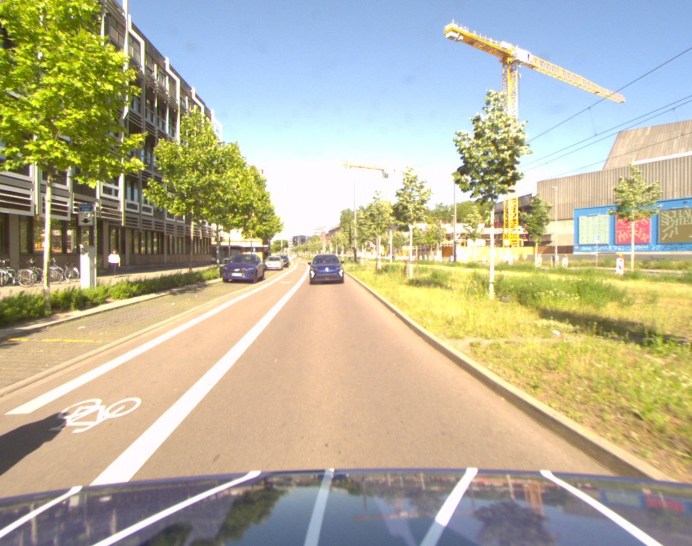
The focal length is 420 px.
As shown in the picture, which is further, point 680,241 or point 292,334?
point 680,241

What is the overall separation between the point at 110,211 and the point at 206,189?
11.7 m

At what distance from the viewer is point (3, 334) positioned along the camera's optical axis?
849cm

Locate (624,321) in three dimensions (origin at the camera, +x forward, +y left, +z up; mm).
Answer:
(9103, -5801, -997)

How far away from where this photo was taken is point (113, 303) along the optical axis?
43.9 ft

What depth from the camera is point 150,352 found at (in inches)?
300

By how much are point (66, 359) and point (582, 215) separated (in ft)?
236

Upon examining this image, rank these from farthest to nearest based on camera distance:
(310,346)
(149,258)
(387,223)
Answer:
1. (149,258)
2. (387,223)
3. (310,346)

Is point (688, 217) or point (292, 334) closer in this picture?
point (292, 334)

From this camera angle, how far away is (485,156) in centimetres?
1185

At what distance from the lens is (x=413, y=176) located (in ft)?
72.9

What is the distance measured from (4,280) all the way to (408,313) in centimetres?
1600

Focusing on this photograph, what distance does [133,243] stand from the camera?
113 feet

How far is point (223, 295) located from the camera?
1723 cm

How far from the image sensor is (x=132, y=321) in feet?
35.1

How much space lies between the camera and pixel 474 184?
12.5 meters

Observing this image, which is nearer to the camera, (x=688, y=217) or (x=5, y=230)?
(x=5, y=230)

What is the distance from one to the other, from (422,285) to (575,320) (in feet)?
28.7

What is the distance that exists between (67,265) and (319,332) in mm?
19346

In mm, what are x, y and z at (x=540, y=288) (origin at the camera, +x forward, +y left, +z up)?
(11732, -5286, -412)

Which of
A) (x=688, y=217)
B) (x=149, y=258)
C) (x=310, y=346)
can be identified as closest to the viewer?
(x=310, y=346)

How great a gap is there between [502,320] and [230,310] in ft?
26.0

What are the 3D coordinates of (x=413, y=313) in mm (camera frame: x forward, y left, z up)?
(10936, -1696, -1025)
